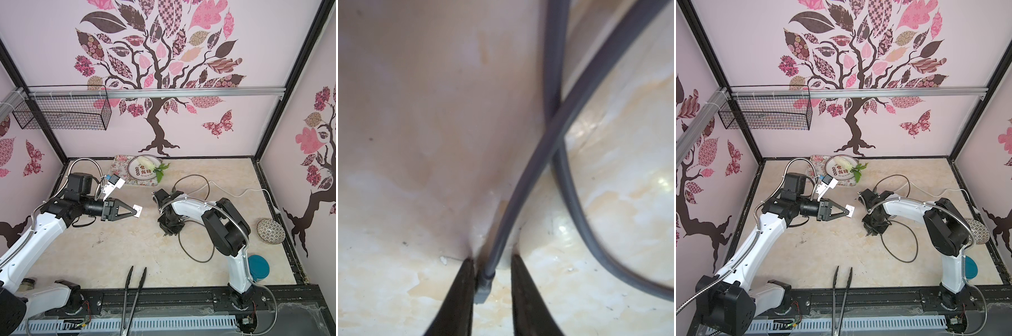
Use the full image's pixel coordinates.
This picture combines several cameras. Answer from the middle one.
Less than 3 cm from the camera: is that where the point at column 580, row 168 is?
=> no
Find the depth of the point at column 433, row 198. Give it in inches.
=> It's roughly 2.9 in from the lens.
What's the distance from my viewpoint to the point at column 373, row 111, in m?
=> Around 0.054 m.
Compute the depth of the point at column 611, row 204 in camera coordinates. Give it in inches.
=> Its depth is about 2.9 in.
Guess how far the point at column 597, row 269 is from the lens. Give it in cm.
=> Around 9.8 cm.
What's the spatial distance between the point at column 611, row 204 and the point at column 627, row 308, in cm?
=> ~8.4 cm
